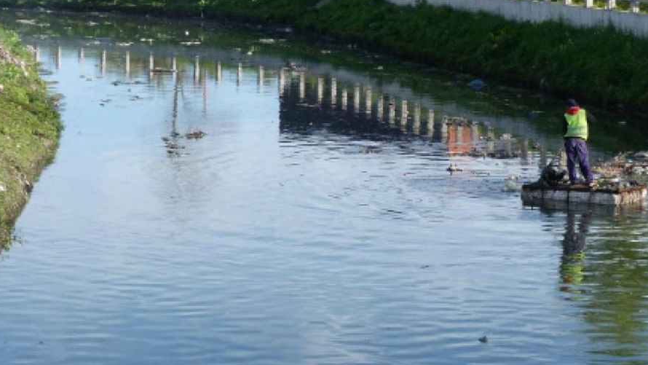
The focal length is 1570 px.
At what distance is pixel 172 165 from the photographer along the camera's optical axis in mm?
28122

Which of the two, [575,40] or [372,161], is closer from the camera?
[372,161]

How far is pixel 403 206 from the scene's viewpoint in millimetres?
24261

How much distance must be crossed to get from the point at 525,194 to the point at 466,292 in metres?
6.29

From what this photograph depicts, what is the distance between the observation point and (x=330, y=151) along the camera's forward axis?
98.7ft

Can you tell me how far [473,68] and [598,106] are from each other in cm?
760

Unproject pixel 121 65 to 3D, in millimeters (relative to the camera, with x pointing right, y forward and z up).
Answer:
(-5969, 46487, 3444)

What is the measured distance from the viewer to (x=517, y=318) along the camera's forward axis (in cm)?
1740

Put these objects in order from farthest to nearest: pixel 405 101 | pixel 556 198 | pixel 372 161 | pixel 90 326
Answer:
pixel 405 101 → pixel 372 161 → pixel 556 198 → pixel 90 326

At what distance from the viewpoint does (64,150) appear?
29660mm

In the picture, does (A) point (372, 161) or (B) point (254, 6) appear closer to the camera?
(A) point (372, 161)

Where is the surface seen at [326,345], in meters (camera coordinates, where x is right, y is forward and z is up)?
(0.03, 16.23, -1.69)

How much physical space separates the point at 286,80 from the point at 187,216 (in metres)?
19.7

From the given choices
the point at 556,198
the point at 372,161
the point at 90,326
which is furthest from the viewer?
the point at 372,161

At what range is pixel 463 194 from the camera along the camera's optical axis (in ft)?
83.1

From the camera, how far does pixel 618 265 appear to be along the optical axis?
793 inches

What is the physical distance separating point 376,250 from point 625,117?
15520 mm

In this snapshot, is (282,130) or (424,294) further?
(282,130)

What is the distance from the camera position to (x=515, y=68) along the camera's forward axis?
41617mm

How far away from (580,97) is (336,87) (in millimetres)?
6675

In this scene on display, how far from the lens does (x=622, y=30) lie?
128ft

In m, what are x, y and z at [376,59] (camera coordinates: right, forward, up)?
(1.62, 48.67, 3.82)

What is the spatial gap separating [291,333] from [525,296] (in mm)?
3206
